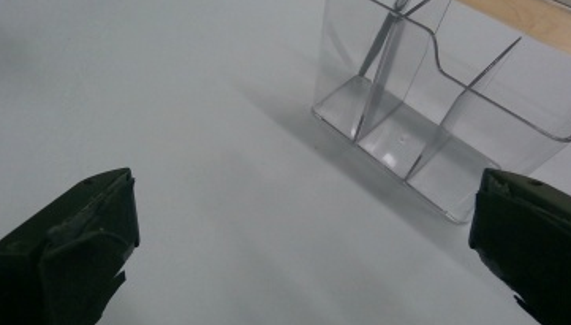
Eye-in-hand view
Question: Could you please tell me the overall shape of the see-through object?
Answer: It is a rectangular box shape with open compartments.

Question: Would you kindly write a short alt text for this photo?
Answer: Clear divided organizer near dark gripper fingers

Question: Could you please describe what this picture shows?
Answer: Two dark gripper fingers reach in from the lower corners over a pale grey surface, with a transparent divided container at the upper right and a light wooden piece above it.

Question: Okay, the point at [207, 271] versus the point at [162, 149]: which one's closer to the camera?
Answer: The point at [207, 271], it seems.

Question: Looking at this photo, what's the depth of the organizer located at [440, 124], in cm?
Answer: I'd say 17.4 centimeters.

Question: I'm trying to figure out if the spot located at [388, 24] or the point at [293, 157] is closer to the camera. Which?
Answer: Looks like the spot located at [388, 24].

